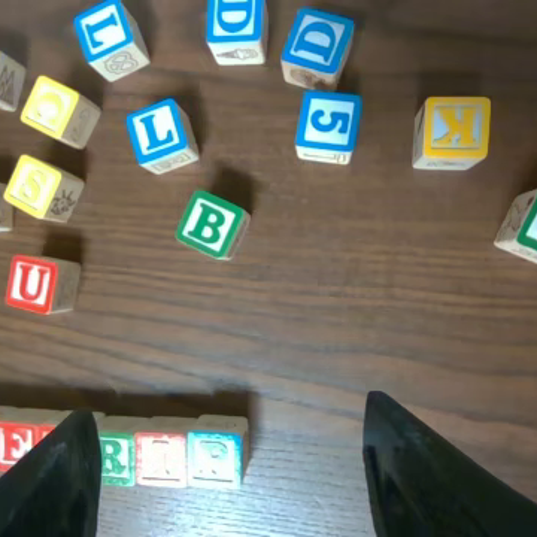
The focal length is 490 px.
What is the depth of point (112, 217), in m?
0.307
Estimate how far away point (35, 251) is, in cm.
31.8
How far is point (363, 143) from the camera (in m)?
0.276
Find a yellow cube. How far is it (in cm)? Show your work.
Location: (45, 188)
Edge pixels: (12, 177), (75, 205)
Size in the image = √((75 - 12)² + (205 - 177)²) = 69 px
Actual size ≈ 3.9 cm
Distance = focal length · actual size / size in the image = 490 · 3.9 / 69 = 27.7 cm
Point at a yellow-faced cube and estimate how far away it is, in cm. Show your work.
Location: (61, 112)
Edge pixels: (30, 97), (92, 128)
Size in the image = √((92 - 30)² + (128 - 97)²) = 69 px
Actual size ≈ 4.0 cm
Distance = focal length · actual size / size in the image = 490 · 4.0 / 69 = 28.4 cm
